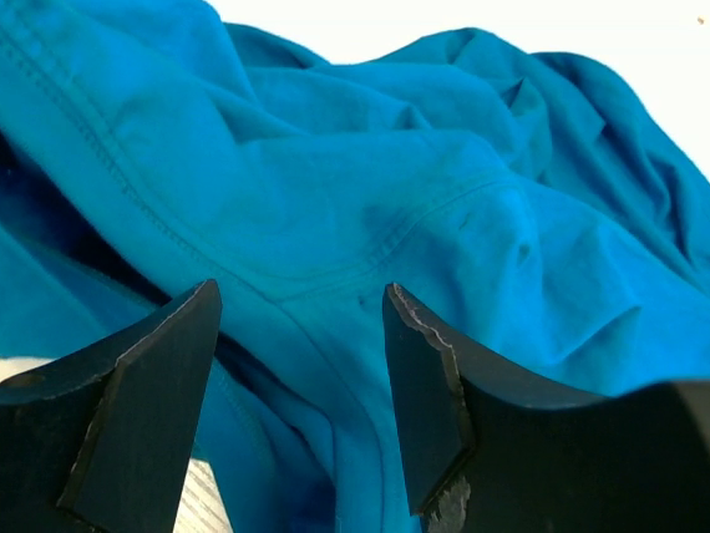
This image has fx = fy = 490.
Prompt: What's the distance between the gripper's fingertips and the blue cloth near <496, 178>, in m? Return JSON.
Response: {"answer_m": 0.088}

